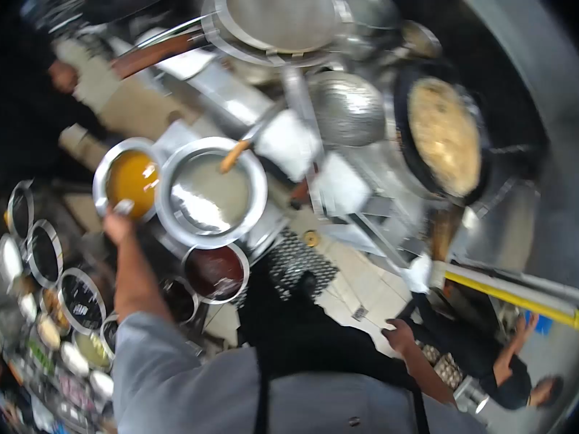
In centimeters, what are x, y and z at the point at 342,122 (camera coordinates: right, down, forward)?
(14.4, -25.9, 55.6)

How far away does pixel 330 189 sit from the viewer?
53.9 centimetres

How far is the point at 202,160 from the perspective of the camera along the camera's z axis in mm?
624

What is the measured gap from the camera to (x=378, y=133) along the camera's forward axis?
54.5cm

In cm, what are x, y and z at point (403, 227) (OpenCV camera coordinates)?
(32.1, 2.6, 56.9)

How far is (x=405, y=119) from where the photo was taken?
1.590ft

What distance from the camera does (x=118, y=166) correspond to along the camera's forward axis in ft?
1.830

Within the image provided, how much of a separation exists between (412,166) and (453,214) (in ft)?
0.862

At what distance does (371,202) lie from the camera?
0.496 m

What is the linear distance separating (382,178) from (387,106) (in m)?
0.215

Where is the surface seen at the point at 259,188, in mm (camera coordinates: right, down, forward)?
(-76, -72, 561)

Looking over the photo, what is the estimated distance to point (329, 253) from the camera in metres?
1.359

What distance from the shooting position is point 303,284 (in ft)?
4.093

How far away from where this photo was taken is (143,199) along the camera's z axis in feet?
2.122
